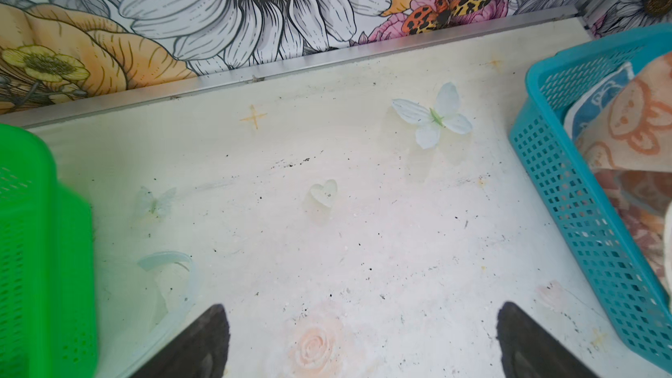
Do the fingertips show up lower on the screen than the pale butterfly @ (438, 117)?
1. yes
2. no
1.
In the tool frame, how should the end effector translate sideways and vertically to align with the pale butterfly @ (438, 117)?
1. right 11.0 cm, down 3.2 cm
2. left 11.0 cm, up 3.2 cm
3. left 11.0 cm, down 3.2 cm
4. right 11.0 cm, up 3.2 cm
1.
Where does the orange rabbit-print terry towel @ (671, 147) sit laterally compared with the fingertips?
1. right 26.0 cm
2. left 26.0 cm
1.
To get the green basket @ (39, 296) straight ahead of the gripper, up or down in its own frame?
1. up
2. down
2.
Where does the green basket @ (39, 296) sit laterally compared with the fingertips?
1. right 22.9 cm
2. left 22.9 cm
2.
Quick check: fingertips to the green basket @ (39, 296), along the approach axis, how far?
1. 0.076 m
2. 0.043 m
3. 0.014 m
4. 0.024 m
1.
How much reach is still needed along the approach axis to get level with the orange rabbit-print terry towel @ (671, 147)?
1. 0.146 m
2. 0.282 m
1.
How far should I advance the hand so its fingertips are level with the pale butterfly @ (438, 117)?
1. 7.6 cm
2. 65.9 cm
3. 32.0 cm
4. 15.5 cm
3.
